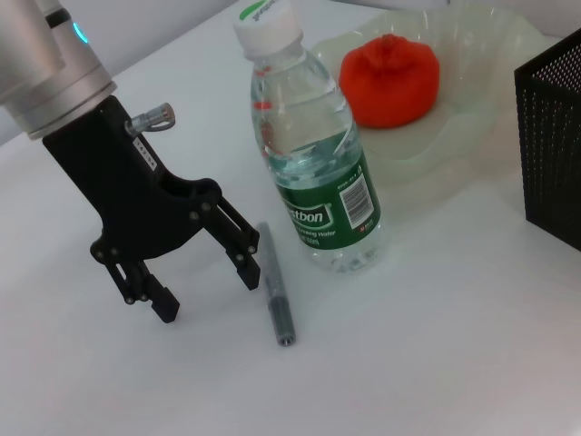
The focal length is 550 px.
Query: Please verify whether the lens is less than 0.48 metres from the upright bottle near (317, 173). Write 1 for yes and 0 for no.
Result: 1
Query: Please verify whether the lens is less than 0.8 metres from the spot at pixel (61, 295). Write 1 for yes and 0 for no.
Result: 1
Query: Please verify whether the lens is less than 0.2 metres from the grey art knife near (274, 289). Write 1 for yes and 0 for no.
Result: 0
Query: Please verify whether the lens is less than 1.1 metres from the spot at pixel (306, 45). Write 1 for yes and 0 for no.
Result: 1
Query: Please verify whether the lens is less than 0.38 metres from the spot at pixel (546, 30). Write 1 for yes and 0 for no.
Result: 0
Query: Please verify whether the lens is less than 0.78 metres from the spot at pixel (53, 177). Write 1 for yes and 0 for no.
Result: 1
